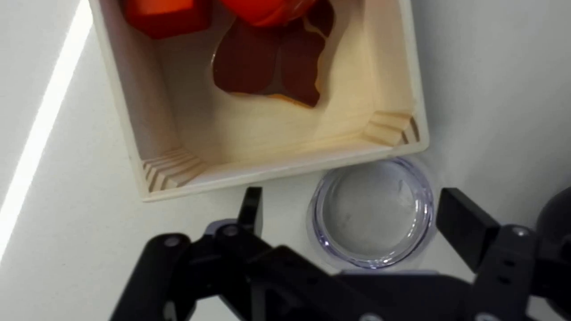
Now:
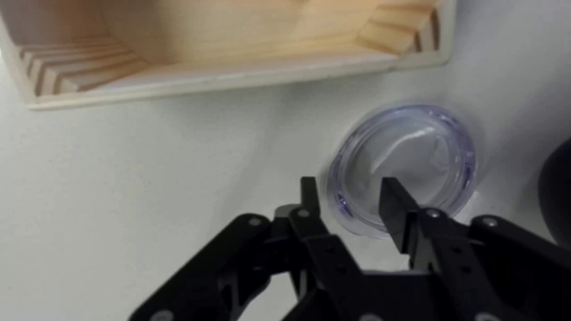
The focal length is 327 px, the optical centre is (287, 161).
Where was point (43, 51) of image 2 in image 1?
[154, 162]
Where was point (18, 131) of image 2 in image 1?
[104, 223]
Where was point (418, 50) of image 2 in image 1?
[406, 142]
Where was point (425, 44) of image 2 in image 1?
[410, 138]
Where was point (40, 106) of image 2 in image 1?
[151, 198]
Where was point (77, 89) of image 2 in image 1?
[177, 185]
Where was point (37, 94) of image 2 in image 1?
[150, 191]
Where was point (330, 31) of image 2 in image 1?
[342, 131]
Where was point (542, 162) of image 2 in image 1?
[535, 221]
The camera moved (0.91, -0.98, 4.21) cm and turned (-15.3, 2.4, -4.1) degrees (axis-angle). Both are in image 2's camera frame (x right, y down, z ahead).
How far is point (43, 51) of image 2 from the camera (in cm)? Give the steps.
Match in image 1: (154, 162)
Lens distortion: small
With the camera's turn undone = (154, 162) rotated by (15.3, -2.4, 4.1) degrees = (135, 61)
Disparity in x = 135 - 43 = 92 px
Pixels from centre = 135 - 287 = -152 px
Depth = (focal length * move right - pixels from centre * move ahead) / disparity = (327 * 0.91 - (-152) * 4.21) / 92 = (297.57 - (-639.92)) / 92 = 937.49 / 92 = 10.2 cm
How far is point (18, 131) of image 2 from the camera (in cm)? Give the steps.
Match in image 1: (104, 223)
Lens distortion: small
With the camera's turn undone = (104, 223) rotated by (15.3, -2.4, 4.1) degrees = (86, 121)
Disparity in x = 86 - 18 = 68 px
Pixels from centre = 86 - 287 = -201 px
Depth = (focal length * move right - pixels from centre * move ahead) / disparity = (327 * 0.91 - (-201) * 4.21) / 68 = (297.57 - (-846.21)) / 68 = 1143.78 / 68 = 16.8 cm
